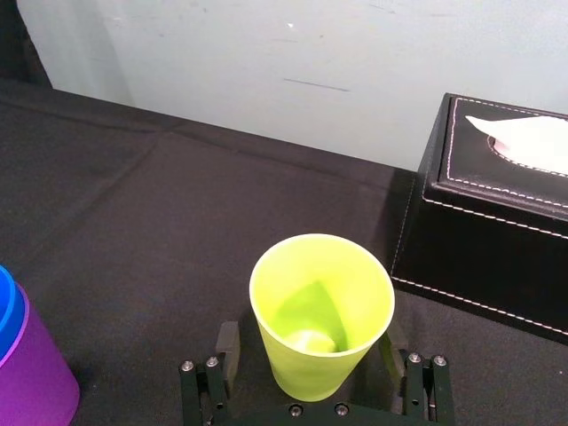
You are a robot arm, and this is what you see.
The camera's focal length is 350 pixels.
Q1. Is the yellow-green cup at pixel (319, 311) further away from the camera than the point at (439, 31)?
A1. no

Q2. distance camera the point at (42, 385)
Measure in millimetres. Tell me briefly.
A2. Along the camera's viewing axis, the point at (42, 385) is 151 mm out.

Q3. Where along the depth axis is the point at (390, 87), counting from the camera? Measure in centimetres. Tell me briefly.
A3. The depth of the point at (390, 87) is 56.0 cm.

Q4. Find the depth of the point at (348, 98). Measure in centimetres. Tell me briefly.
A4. The point at (348, 98) has a depth from the camera of 59.8 cm.

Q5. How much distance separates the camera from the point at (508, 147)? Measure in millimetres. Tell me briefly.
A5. The distance between the lens and the point at (508, 147) is 214 mm.

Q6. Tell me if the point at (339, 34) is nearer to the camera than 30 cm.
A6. no

